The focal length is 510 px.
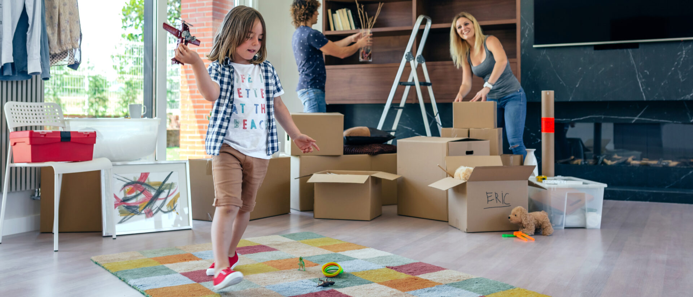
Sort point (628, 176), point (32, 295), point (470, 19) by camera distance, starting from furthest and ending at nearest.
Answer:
point (628, 176), point (470, 19), point (32, 295)

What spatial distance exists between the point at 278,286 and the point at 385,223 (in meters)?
1.22

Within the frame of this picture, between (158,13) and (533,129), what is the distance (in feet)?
9.59

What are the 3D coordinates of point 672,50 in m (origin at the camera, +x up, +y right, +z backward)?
(0.68, 2.26, -3.54)

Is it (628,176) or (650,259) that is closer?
(650,259)

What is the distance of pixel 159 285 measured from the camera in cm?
161

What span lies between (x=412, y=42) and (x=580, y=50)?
1.24 m

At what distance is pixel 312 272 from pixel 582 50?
9.64ft

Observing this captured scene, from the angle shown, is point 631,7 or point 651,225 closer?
point 651,225

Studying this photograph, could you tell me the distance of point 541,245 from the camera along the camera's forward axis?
2.25 meters

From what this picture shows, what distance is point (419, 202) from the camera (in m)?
2.90

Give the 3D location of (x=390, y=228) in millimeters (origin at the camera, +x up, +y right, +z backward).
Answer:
(-408, 226, -2625)

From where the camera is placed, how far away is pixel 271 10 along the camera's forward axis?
4.62 m

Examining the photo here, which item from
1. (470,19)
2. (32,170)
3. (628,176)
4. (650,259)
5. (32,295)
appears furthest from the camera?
(628,176)

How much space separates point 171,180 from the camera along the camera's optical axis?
2617 mm

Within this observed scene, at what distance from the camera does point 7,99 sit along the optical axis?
8.18 ft

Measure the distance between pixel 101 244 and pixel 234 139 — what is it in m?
1.09

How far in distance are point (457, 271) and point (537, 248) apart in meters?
0.56

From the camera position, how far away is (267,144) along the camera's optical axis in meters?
1.67

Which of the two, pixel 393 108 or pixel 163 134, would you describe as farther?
pixel 393 108

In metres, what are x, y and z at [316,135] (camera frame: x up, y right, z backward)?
(0.08, -0.18, -3.11)

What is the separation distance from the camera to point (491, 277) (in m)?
1.75

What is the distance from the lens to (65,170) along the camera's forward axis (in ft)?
7.04
